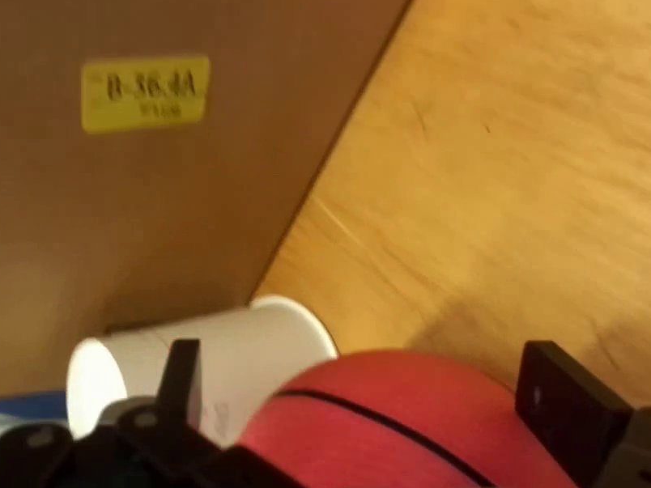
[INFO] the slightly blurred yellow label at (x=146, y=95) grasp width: 26 millimeters
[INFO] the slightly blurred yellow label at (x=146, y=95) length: 48 millimeters
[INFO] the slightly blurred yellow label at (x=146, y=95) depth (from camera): 210 millimeters
